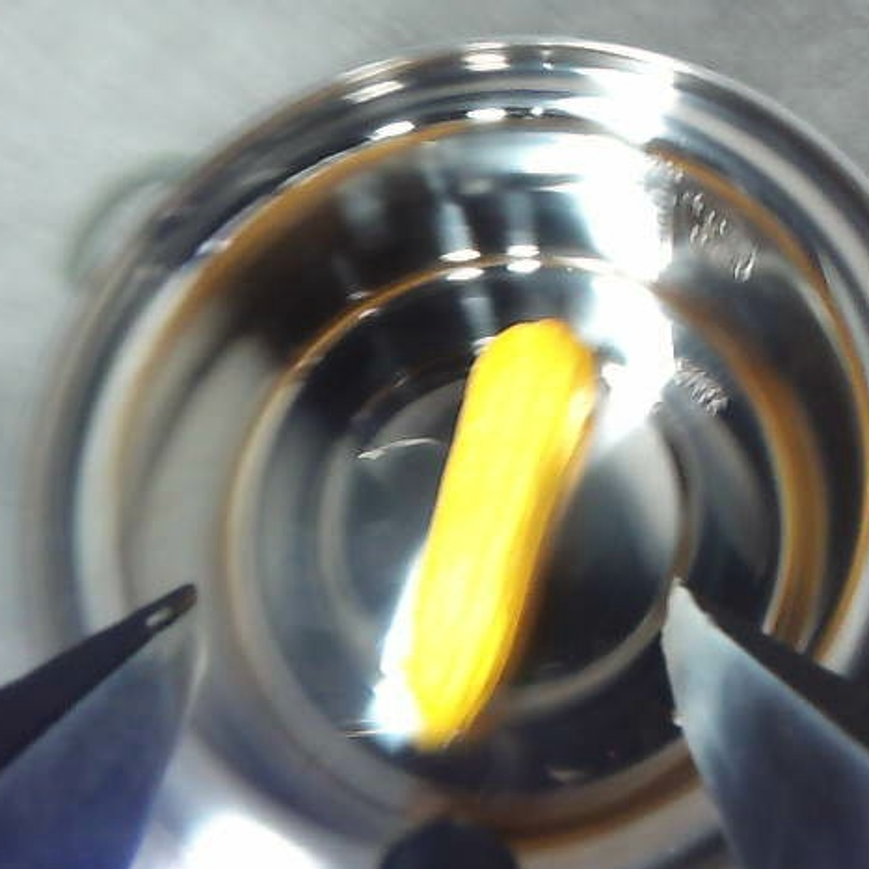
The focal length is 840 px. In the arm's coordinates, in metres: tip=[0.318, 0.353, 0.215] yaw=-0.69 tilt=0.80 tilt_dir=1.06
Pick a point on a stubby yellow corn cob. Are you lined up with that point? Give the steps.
Stubby yellow corn cob: at (499, 521)
Where the gripper would land if lowered vertically: (503, 695)
Gap right in the image ≈ 0.002 m
Gap up in the image ≈ 0.047 m
Image right, in the arm's axes = (cos(yaw), sin(yaw)) = (cos(-0.69), sin(-0.69)) = (0.771, -0.637)
Image up, in the arm's axes = (-sin(yaw), cos(yaw)) = (0.637, 0.771)
Move = gap right × image right + gap up × image up = 0.002 × (0.771, -0.637) + 0.047 × (0.637, 0.771) = (0.031, 0.035) m
Target = tip + move = (0.318, 0.353) + (0.031, 0.035) = (0.349, 0.388) m
Length of the move = √(0.031² + 0.035²) = 0.047 m
Lined up (within 0.02 m)? 0.047 ≥ 0.02, so no
